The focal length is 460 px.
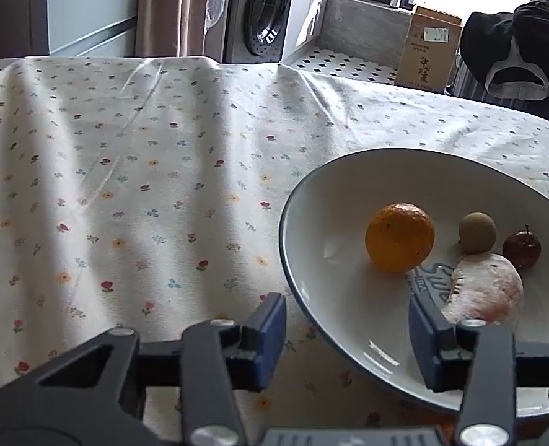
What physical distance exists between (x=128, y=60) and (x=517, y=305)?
1.431 feet

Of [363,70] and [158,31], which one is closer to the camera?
[158,31]

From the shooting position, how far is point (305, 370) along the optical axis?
20.5 centimetres

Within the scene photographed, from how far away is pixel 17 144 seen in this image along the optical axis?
31.1 centimetres

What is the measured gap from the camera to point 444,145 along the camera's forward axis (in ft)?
1.302

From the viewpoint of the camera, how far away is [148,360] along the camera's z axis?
9.4 centimetres

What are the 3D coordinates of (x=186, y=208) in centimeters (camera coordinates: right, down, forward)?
(-5.6, -0.9, 28.8)

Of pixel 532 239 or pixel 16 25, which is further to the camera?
pixel 16 25

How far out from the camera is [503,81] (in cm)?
106.3

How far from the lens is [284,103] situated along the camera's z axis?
1.374 ft

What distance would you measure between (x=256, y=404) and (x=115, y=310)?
8.5cm

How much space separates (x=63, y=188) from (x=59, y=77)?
0.666 ft

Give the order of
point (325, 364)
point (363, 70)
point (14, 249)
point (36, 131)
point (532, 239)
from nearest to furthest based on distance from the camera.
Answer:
1. point (325, 364)
2. point (14, 249)
3. point (532, 239)
4. point (36, 131)
5. point (363, 70)

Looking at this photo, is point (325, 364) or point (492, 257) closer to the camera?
point (325, 364)

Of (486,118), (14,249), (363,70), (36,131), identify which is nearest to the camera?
(14,249)

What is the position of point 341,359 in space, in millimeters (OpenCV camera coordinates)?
(30, 65, 212)

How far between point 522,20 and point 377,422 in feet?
3.847

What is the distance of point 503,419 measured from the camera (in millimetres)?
60

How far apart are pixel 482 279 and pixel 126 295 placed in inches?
7.51

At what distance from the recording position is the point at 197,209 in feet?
0.937

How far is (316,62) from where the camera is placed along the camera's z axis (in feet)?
8.012

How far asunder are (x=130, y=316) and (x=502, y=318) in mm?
186

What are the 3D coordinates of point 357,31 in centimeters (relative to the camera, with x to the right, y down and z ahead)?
(47.2, -114.8, 255.9)
